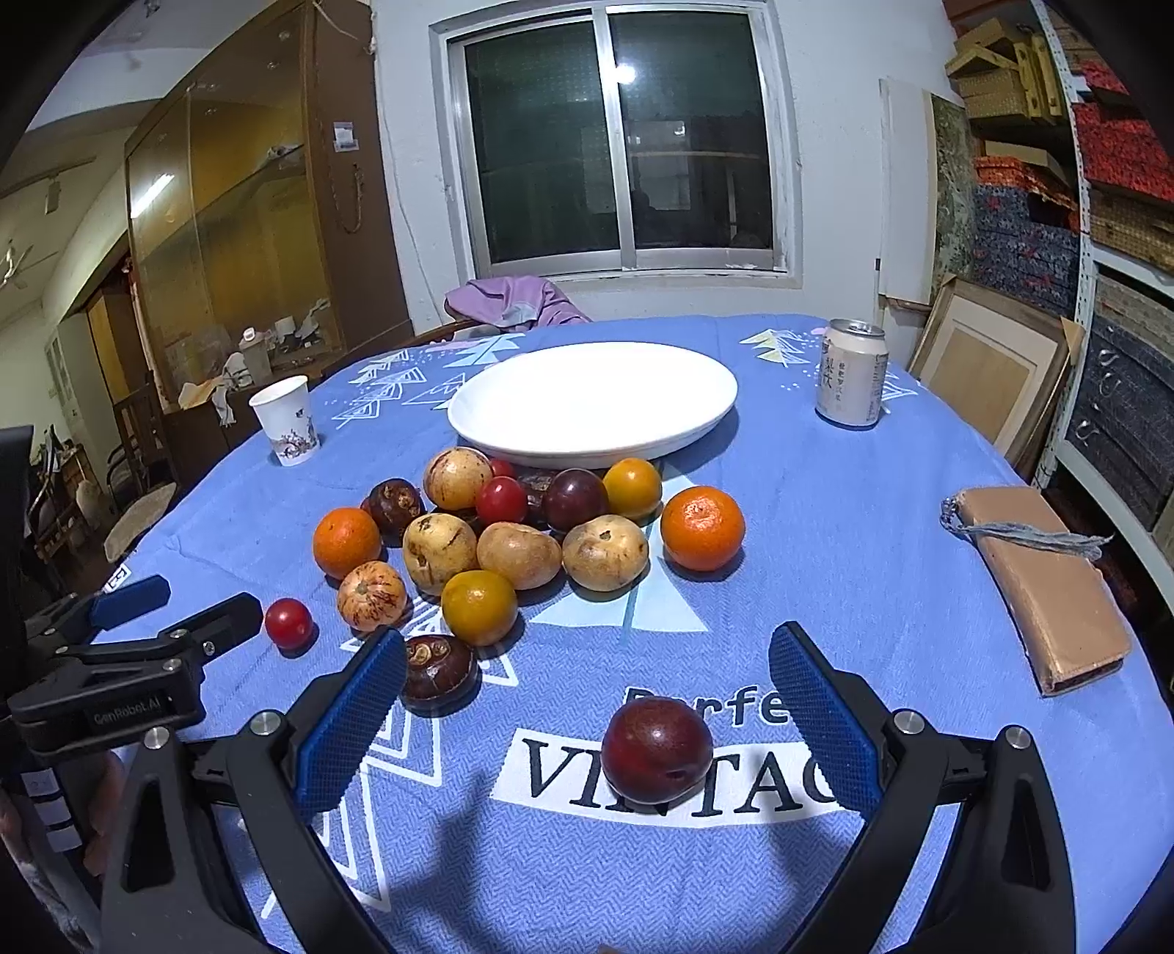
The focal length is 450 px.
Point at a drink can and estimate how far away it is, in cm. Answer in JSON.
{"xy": [853, 359], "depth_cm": 32.6}
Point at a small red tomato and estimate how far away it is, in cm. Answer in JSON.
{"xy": [503, 498], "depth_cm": 25.4}
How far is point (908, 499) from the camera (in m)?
0.268
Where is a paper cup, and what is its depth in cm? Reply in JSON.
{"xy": [283, 405], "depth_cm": 38.4}
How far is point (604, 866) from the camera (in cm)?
12.0
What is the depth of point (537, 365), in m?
0.483
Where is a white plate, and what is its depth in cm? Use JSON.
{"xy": [605, 402], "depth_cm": 42.9}
